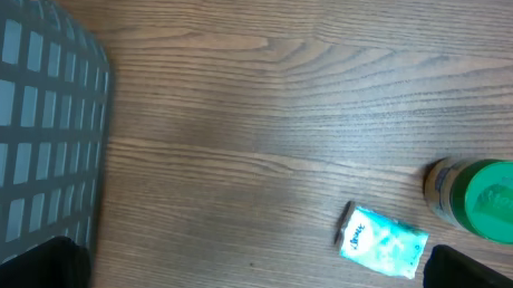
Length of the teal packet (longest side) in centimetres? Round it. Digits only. 8
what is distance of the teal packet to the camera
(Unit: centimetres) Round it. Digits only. 34
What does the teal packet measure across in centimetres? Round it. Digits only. 5
